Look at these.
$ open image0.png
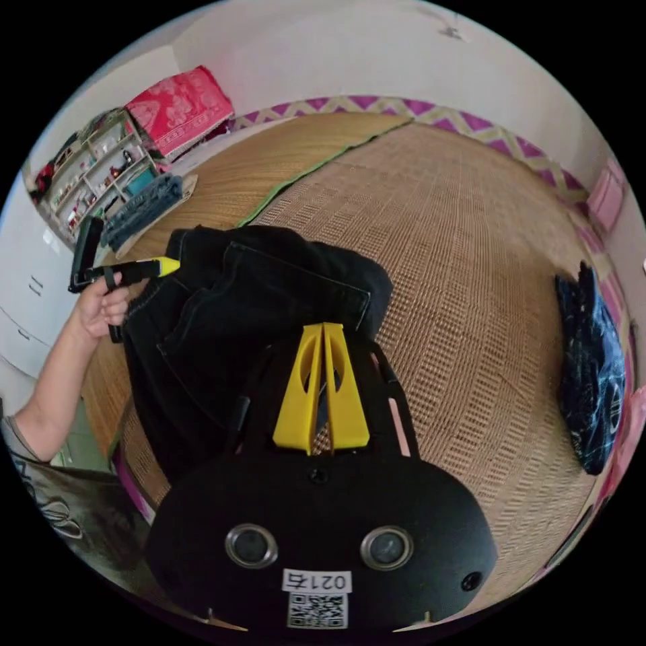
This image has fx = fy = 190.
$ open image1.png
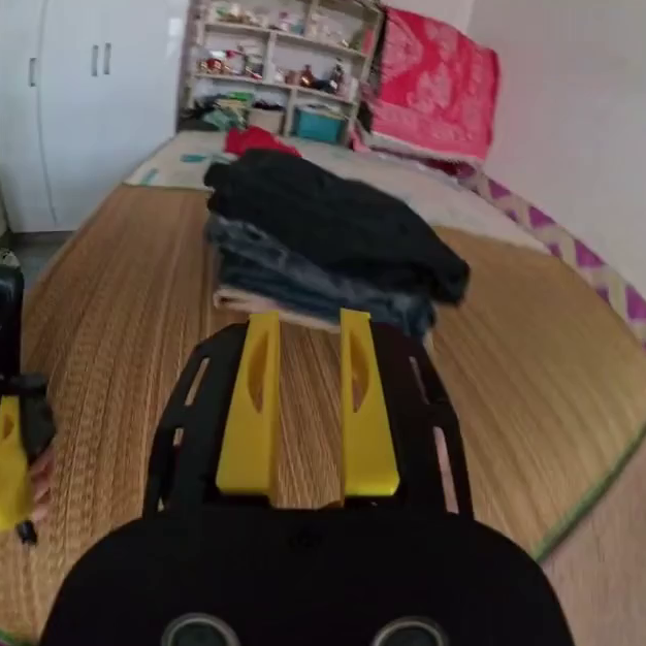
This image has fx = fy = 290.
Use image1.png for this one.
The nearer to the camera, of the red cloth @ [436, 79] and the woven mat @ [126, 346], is the woven mat.
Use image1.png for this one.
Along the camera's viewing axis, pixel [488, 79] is 209.5 centimeters out.
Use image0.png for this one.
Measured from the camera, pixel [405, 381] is 27.8 centimeters away.
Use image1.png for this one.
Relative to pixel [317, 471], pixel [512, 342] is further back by 41.1 centimeters.
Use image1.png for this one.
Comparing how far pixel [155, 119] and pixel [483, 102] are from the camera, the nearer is pixel [155, 119].
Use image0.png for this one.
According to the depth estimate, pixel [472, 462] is 20.9 centimeters from the camera.
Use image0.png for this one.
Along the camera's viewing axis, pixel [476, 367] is 26.6 centimeters out.
